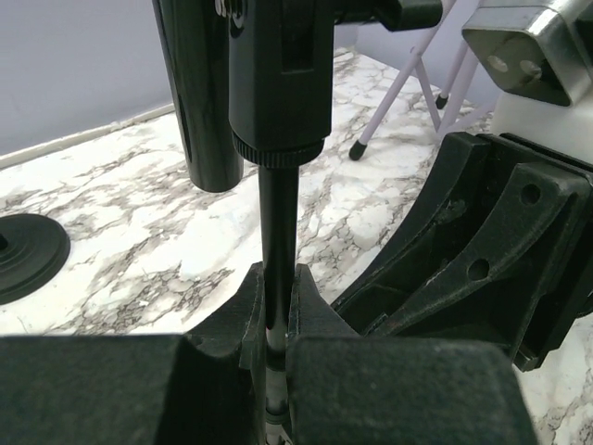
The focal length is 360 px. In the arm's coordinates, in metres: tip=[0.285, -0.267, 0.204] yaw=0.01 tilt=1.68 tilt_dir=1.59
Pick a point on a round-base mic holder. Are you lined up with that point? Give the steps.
Round-base mic holder: at (33, 240)
Spot straight below the gripper: (278, 426)
Offset right in the image ≈ -0.258 m
Offset up in the image ≈ 0.163 m
Image right, in the arm's axes = (cos(yaw), sin(yaw)) = (cos(0.01), sin(0.01)) = (1.000, 0.010)
Image up, in the arm's axes = (-sin(yaw), cos(yaw)) = (-0.010, 1.000)
Move = offset right × image right + offset up × image up = -0.258 × (1.000, 0.010) + 0.163 × (-0.010, 1.000) = (-0.260, 0.160) m
Target = tip + move = (0.285, -0.267) + (-0.260, 0.160) = (0.025, -0.107) m
Distance to move = √((-0.260)² + 0.160²) = 0.305 m
Lined up (within 0.02 m)? 0.305 ≥ 0.02, so no
